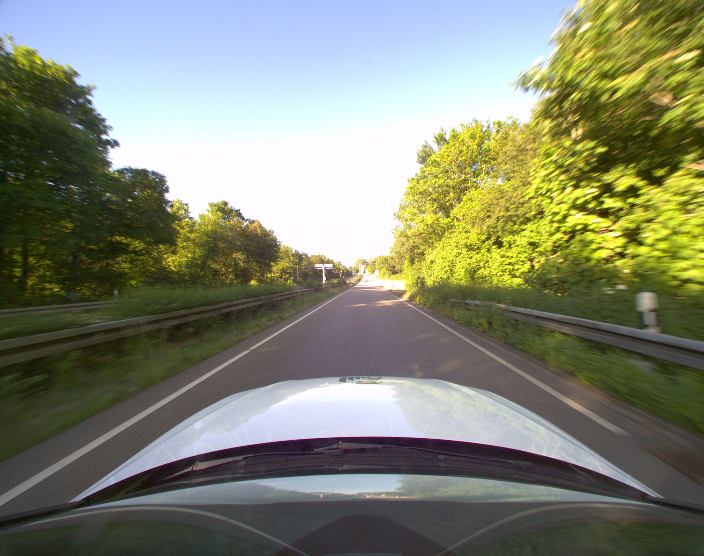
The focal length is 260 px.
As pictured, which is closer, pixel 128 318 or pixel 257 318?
pixel 128 318

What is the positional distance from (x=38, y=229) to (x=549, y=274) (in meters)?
18.4

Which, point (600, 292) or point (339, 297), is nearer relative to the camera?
point (600, 292)

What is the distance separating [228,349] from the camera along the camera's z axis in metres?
5.87

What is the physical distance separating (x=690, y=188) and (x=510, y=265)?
6.76 metres

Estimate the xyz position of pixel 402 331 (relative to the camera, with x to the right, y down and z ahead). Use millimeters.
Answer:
(1360, 1595, 7788)

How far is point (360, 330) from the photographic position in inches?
310

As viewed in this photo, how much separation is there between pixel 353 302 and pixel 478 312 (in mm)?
10816

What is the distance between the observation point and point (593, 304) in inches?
185

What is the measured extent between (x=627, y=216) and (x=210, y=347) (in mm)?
9594

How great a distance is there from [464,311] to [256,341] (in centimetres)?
648

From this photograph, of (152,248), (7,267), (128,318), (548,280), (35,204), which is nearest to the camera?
(128,318)

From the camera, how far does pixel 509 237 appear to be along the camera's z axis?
10.6 m

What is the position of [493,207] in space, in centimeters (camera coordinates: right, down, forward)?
(544, -272, 1049)

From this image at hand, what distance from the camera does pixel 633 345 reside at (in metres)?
3.50

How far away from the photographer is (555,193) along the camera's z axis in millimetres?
6811

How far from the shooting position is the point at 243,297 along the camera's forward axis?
8903mm

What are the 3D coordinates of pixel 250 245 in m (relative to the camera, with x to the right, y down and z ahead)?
(-12.59, -3.67, 31.07)

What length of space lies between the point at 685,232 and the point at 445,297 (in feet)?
24.2

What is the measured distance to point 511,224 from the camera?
414 inches

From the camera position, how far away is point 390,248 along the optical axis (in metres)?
34.2

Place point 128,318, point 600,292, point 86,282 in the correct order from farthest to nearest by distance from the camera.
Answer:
1. point 86,282
2. point 600,292
3. point 128,318

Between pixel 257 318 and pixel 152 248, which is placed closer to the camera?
pixel 257 318
